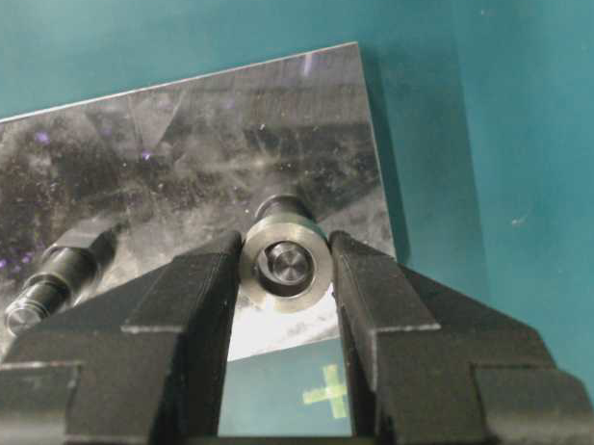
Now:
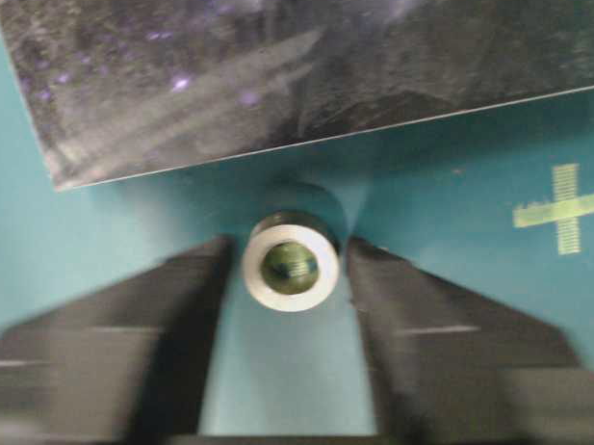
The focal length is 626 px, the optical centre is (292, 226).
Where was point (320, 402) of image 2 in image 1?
out of view
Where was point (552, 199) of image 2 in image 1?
[324, 386]
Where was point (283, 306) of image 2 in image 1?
out of view
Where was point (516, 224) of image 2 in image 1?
[305, 402]
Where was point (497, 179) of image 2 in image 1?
[290, 376]
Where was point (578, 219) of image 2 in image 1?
[342, 396]
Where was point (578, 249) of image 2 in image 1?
[345, 415]
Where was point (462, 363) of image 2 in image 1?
on the gripper
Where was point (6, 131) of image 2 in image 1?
out of view
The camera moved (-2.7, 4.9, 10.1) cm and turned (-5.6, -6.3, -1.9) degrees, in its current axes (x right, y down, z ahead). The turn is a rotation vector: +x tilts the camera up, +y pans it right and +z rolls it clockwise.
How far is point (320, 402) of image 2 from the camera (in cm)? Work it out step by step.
In image 1: out of view, so can't triangulate
Depth ≈ 18.9 cm
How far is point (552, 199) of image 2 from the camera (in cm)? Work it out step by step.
In image 1: (324, 386)
Lens distortion: small
With the camera's turn undone = (324, 386) rotated by (5.6, 6.3, 1.9) degrees = (388, 326)
Disparity in x = 388 − 552 = -164 px
Pixels from centre = 388 − 292 = 96 px
Depth = (focal length × move right − pixels from centre × move ahead) / disparity = (626 × (-2.7) − 96 × 10.1) / (-164) = (-1690.2 − 969.6) / (-164) = -2659.8 / (-164) = 16.2 cm
